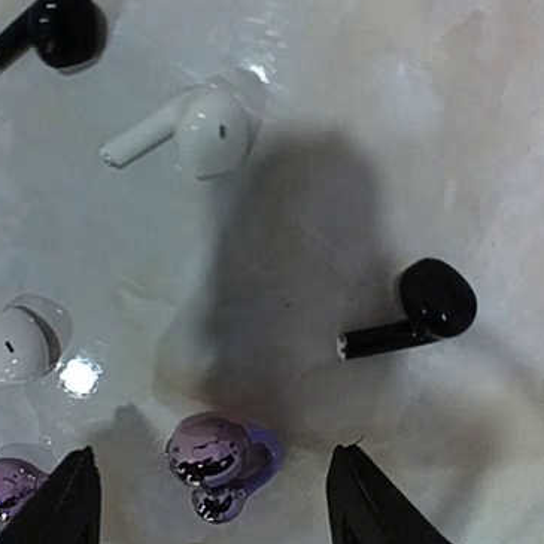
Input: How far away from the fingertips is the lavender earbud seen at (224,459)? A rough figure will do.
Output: roughly 1 cm
